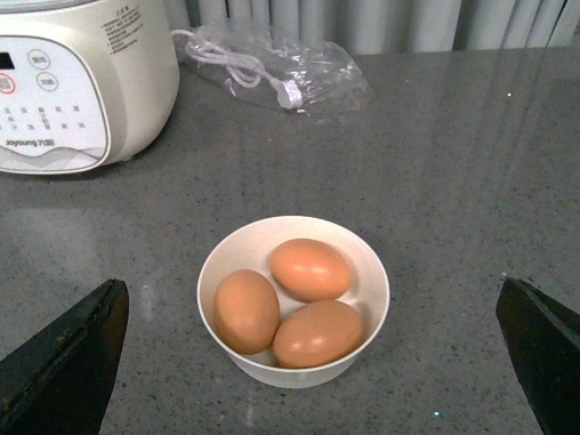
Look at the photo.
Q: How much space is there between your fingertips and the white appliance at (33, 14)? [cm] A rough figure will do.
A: 34
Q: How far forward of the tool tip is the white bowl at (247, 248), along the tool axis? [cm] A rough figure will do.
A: 18
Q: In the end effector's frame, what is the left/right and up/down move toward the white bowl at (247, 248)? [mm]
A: left: 23 and down: 125
